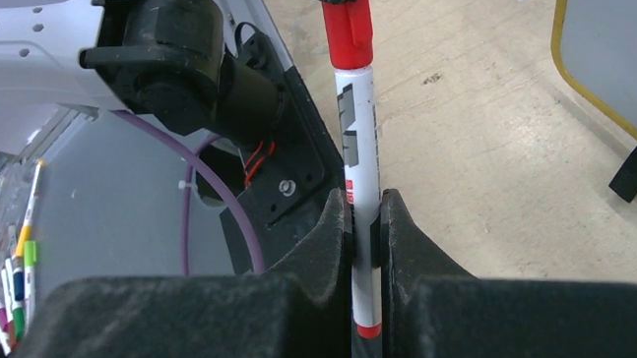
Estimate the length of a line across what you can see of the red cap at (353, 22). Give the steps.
Physical span ≈ 1.1 cm
Endpoints: (326, 26), (371, 20)
Span in the image = √((371 − 326)² + (26 − 20)²) = 45 px
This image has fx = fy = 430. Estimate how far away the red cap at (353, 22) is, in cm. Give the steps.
Depth = focal length × physical span ÷ span in the image = 430 × 1.1 ÷ 45 = 10.5 cm
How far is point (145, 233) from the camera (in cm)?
43.9
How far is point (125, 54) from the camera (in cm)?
25.4
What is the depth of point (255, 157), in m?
0.364
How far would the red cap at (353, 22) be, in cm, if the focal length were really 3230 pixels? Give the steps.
Depth = focal length × physical span ÷ span in the image = 3230 × 1.1 ÷ 45 = 79.0 cm
